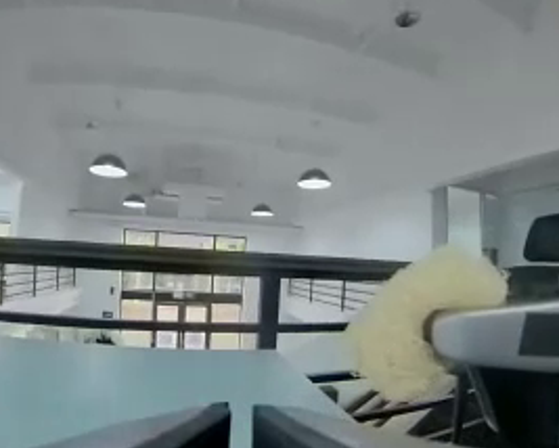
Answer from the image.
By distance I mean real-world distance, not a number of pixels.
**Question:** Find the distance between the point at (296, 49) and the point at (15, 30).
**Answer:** Close to 11.8 feet.

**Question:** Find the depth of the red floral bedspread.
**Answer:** This image doesn't seem to have a red floral bedspread in it.

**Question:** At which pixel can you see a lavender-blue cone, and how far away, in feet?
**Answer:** I can't see the lavender-blue cone here.

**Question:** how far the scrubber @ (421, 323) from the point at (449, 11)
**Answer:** The distance is about 13.8 feet.

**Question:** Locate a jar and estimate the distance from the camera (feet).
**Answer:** There isn't a jar in this view.

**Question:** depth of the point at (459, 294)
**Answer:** Its depth is about 0.5 feet.

